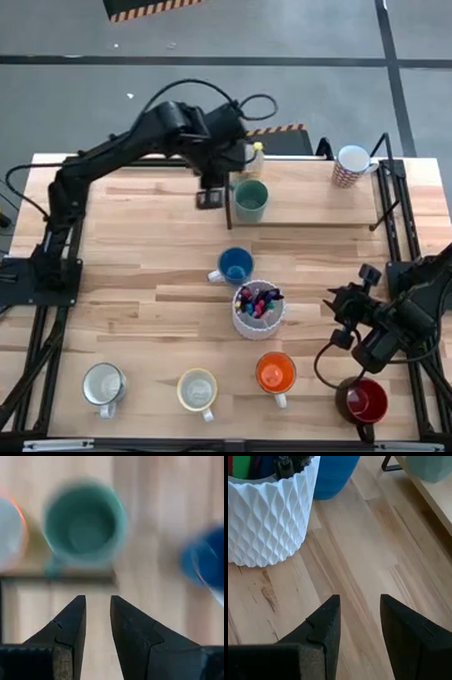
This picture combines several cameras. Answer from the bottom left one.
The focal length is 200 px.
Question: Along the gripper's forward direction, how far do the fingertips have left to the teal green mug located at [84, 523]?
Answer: The teal green mug located at [84, 523] is 21.2 centimetres ahead.

